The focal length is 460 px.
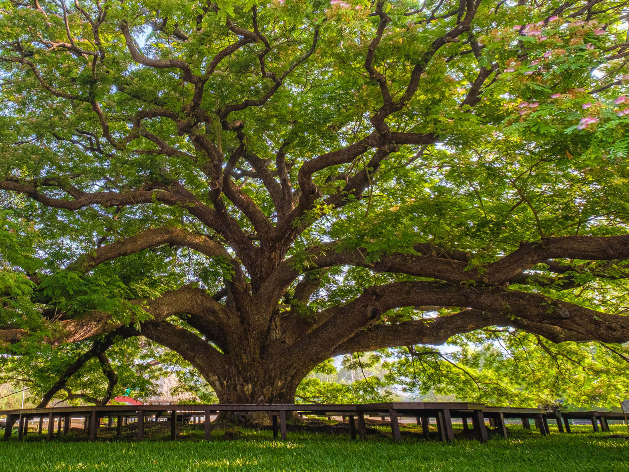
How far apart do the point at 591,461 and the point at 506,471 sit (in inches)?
55.1

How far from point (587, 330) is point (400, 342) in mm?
3094

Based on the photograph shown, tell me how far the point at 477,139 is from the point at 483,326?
4074 mm

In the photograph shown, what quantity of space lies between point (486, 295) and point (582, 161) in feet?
8.82

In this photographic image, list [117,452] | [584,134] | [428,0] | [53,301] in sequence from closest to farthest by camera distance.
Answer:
[584,134] → [117,452] → [53,301] → [428,0]

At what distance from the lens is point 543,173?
727 centimetres

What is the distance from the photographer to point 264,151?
897 centimetres

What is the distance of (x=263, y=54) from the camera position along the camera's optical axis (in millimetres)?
6828

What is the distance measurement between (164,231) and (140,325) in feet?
6.00

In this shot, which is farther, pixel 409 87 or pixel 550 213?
pixel 550 213

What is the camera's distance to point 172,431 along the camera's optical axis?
6.79m

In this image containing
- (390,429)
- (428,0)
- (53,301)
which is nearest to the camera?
(53,301)

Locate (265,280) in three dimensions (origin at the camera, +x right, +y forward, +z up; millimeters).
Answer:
(-1064, 9412, -914)

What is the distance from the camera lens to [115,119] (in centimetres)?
759

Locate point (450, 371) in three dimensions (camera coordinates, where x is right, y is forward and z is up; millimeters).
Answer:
(3215, 12083, -3342)

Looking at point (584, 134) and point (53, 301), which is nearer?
point (584, 134)

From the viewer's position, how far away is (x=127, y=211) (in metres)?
9.02

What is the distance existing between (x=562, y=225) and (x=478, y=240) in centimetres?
115

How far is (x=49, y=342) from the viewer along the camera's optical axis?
5.81 m

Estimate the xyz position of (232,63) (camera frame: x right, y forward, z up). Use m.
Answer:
(-1.30, 7.01, 2.67)

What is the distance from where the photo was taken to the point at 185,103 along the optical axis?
283 inches

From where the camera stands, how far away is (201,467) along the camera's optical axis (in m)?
3.89

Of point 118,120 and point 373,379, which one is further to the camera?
point 373,379
